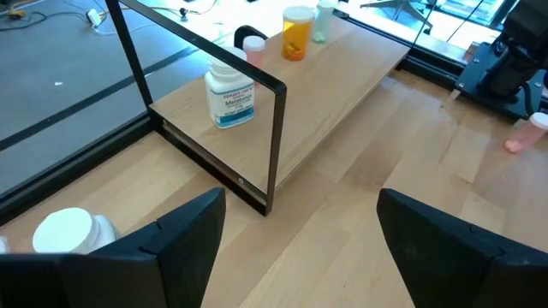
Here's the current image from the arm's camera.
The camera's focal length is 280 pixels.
Query: Which side of the image centre is crowded by the pink bottle located at (x=533, y=129), left or right?
Result: Right.
Query: In the camera view, does sliding the white bottle located at (x=229, y=85) away from the pink bottle located at (x=533, y=129) mean moving it left or right?
Result: Left.
